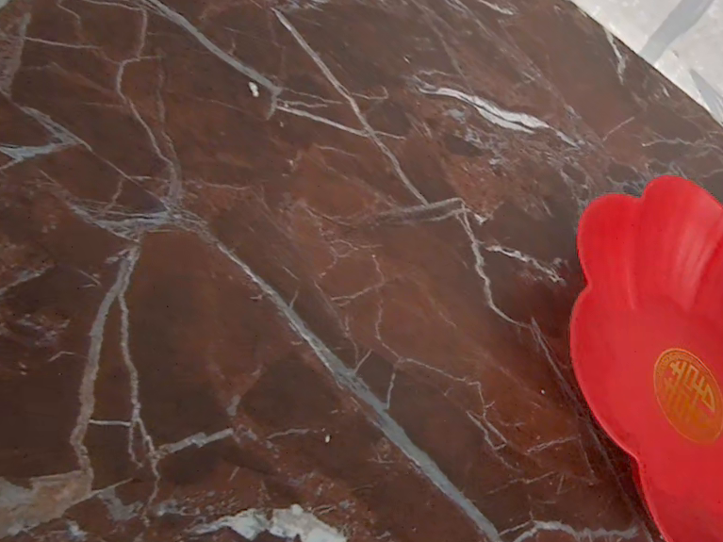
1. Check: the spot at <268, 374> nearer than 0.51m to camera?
Yep
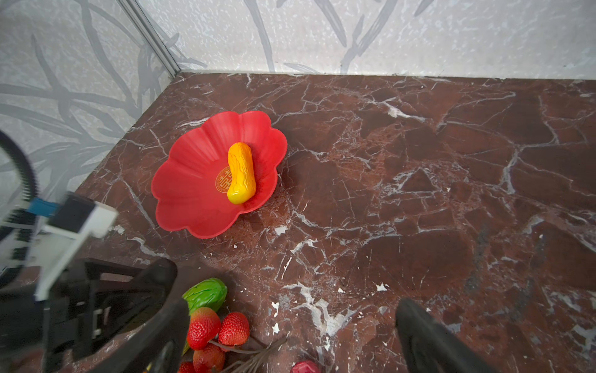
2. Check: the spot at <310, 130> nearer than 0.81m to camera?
Yep
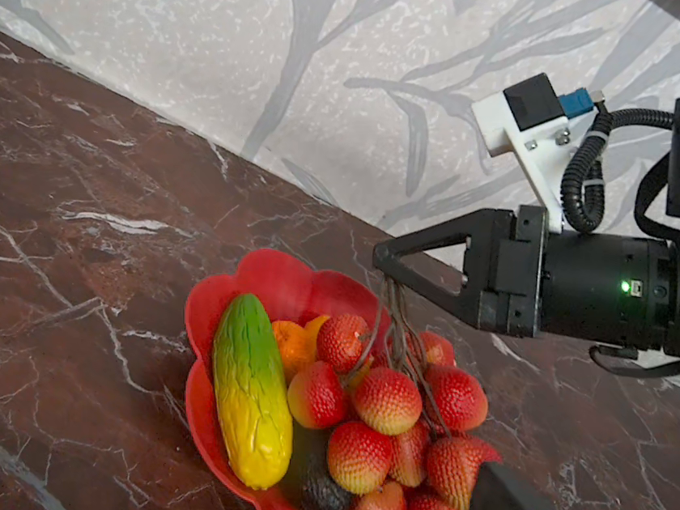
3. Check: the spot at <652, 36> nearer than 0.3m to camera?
Nope
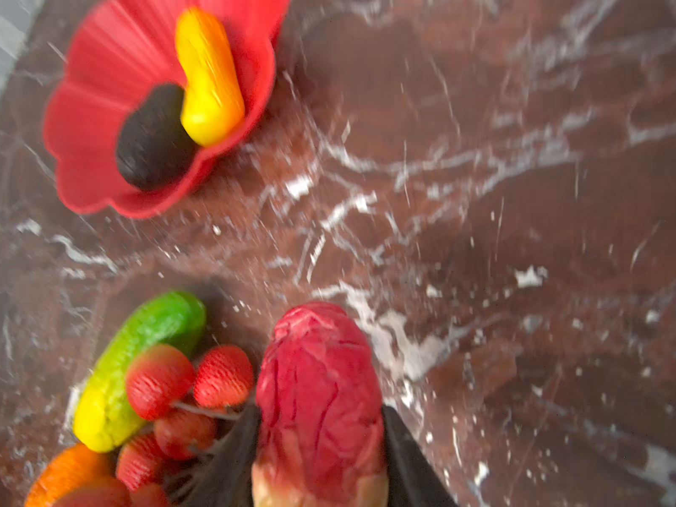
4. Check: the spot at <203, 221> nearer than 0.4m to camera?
Yep
